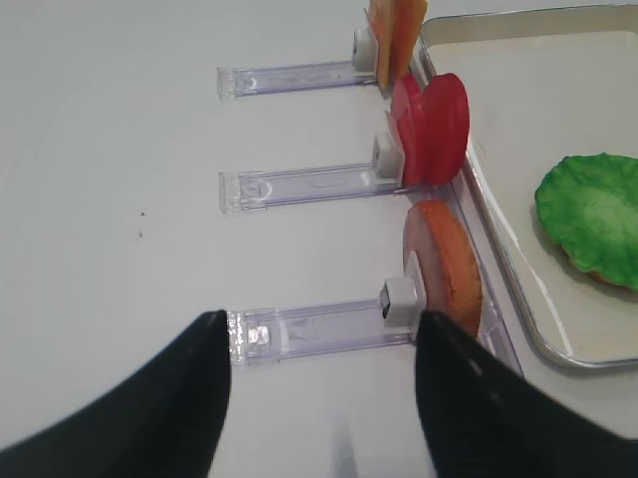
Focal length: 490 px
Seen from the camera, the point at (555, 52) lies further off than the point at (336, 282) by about 0.139 m.
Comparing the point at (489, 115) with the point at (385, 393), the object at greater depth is the point at (489, 115).
